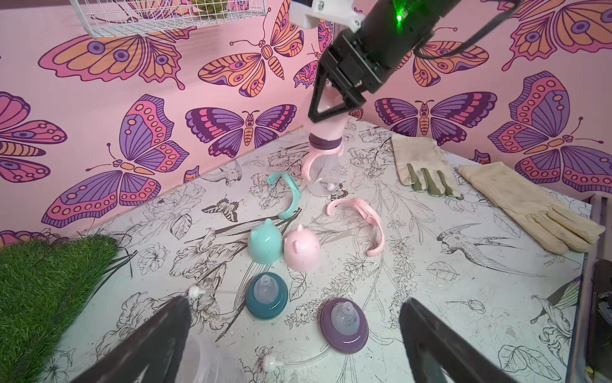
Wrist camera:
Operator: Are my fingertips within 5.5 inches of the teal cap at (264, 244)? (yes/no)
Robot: No
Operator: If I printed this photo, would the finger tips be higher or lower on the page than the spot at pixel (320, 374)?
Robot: Higher
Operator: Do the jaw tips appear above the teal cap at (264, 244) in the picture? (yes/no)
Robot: No
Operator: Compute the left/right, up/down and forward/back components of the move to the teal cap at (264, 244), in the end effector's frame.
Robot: Left 2.1 inches, down 6.4 inches, forward 9.1 inches
